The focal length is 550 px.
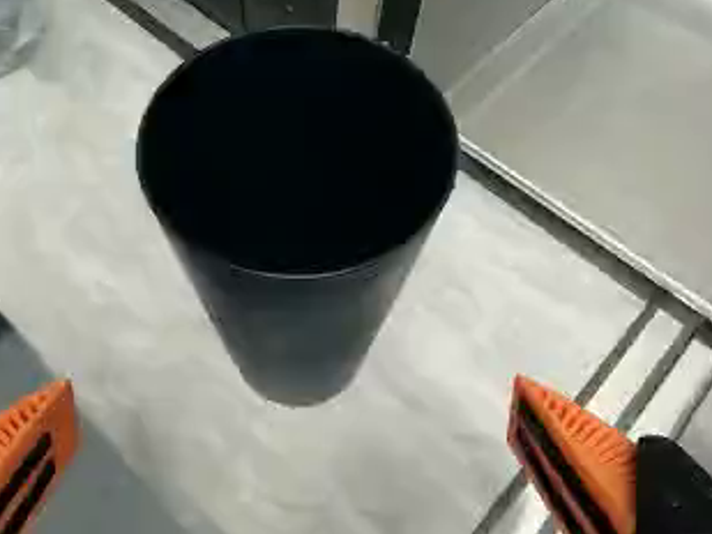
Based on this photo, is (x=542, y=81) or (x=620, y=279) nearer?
(x=620, y=279)

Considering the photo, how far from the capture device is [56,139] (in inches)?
13.68

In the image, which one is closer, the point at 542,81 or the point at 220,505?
the point at 220,505

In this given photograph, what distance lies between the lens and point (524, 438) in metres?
0.18

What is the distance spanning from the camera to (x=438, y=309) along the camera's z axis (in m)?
0.32

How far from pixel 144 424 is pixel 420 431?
14.2 centimetres

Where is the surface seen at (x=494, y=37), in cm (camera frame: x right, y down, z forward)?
(8.4, -14.3, 35.7)

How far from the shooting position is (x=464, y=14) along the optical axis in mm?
293

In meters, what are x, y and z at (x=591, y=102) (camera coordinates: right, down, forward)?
(0.157, -0.111, 0.395)

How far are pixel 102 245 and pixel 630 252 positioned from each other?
0.986 ft

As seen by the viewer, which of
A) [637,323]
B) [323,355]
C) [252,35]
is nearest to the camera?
[252,35]

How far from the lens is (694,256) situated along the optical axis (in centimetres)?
34.0

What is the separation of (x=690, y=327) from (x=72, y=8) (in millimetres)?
470

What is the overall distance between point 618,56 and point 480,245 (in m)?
0.20

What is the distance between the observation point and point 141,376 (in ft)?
0.94

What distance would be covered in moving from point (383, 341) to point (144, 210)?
0.17 meters

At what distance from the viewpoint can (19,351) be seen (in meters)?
1.12

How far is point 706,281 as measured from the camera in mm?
332

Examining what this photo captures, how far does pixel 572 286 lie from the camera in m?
0.33

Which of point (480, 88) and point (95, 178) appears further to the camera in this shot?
point (480, 88)

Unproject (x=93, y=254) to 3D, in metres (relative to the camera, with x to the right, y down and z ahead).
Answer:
(-0.158, -0.007, 0.314)

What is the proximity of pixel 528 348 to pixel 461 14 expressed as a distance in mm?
179

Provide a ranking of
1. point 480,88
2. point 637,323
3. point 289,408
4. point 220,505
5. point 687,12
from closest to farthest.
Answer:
1. point 220,505
2. point 289,408
3. point 637,323
4. point 480,88
5. point 687,12
